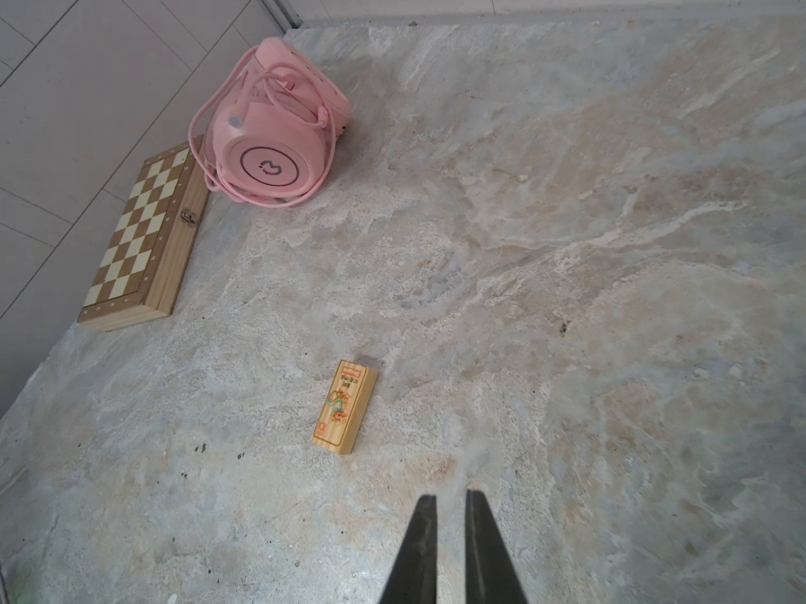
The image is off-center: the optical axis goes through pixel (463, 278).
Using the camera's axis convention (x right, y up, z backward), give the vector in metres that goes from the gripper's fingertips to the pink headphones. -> -0.148, 0.214, -0.225
